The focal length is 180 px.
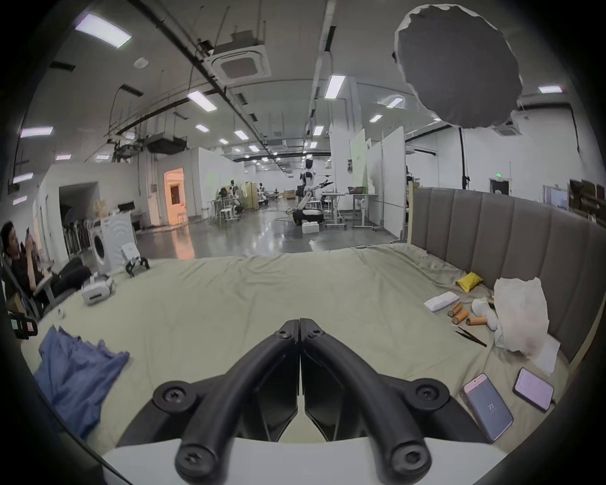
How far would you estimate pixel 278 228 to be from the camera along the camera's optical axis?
4140 mm

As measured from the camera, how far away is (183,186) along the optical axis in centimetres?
589.8

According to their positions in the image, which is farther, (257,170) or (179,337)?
(257,170)

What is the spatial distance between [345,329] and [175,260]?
1.05m

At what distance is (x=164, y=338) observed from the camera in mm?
340

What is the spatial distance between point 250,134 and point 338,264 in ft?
25.91

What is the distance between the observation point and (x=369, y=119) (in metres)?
5.89

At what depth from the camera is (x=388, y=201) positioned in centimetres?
295.7

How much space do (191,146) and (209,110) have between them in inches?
119.51

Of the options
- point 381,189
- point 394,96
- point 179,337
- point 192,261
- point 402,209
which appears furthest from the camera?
point 394,96

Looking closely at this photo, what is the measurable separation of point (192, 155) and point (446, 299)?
778.8 centimetres

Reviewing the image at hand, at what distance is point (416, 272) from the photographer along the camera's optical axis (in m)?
0.64

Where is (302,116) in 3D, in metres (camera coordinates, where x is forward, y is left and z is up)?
(6.353, 0.049, 5.324)

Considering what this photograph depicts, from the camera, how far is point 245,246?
3017 mm

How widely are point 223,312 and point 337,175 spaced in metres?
5.74

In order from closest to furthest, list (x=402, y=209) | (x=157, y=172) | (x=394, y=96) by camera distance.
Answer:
(x=402, y=209) → (x=394, y=96) → (x=157, y=172)

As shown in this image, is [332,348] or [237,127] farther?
[237,127]

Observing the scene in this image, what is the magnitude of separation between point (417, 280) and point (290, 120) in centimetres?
806.7

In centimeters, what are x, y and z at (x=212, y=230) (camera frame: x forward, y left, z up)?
(442.5, 244.8, 33.1)

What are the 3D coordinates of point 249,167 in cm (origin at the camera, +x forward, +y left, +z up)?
(680.3, 221.3, 310.5)

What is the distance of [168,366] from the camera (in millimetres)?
261

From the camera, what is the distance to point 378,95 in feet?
15.91
